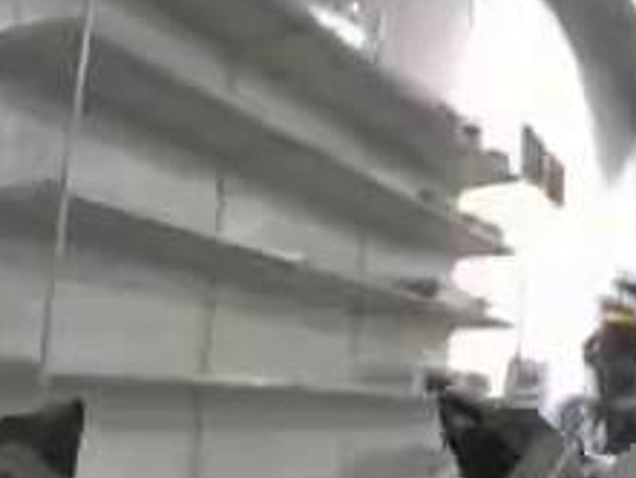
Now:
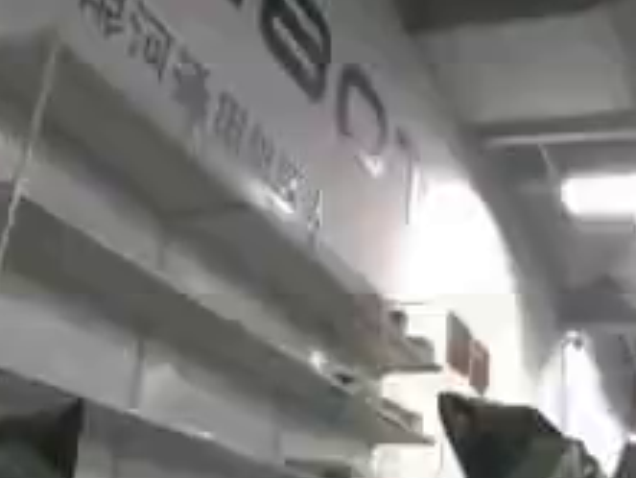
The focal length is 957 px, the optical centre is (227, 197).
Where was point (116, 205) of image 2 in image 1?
[181, 41]
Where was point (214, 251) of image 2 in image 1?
[282, 80]
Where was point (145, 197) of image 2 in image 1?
[209, 29]
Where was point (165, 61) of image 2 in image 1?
out of view
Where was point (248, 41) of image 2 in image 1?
out of view
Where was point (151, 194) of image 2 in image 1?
[214, 26]
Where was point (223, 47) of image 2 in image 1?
out of view
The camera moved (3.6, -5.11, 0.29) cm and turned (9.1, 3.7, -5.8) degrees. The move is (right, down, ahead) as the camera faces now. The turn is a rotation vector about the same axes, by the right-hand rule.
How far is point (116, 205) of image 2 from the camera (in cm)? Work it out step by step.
In image 1: (181, 41)
Lens distortion: small
With the camera's turn undone = (181, 41) rotated by (-9.1, -3.7, 5.8) degrees = (128, 187)
Parallax in y = 187 − 205 = -18 px
Pixels from centre = 187 − 197 = -10 px
Depth = (focal length × move down − pixels from centre × move ahead) ÷ parallax = (957 × (-5.11) − (-10) × 0.29) ÷ (-18) = (-4890.27 − (-2.9)) ÷ (-18) = -4887.37 ÷ (-18) = 271.5 cm
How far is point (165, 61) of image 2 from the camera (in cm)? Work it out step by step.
In image 1: out of view, so can't triangulate
Depth ≈ 308.2 cm
